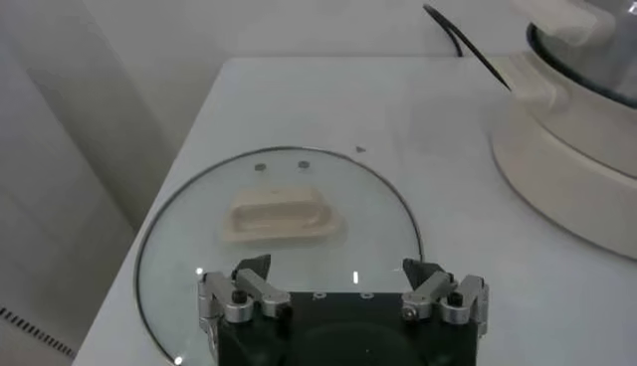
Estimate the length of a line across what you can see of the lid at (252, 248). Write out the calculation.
Physical span ≈ 28.5 cm
Endpoints: (136, 292), (398, 194)
Span in pixels = √((398 - 136)² + (292 - 194)²) = 280 px
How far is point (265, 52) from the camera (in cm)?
61.9
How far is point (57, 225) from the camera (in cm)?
59.0
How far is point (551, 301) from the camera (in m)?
0.29
